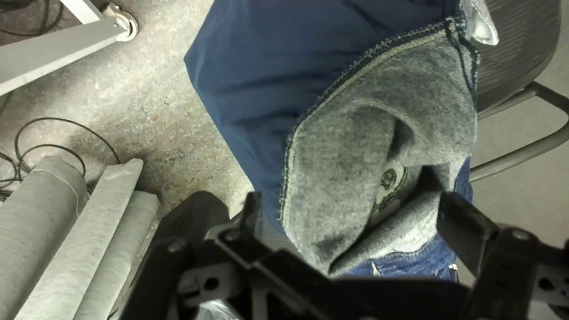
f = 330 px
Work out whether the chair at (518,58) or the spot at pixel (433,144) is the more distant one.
It's the chair at (518,58).
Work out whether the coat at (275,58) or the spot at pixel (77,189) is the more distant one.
It's the spot at pixel (77,189).
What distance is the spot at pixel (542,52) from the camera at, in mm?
Its depth is about 769 mm.
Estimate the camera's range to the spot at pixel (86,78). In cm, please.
The depth is 113.3 cm.
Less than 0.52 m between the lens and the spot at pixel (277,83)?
yes
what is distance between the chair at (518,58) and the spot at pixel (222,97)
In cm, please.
Around 82.4 cm.
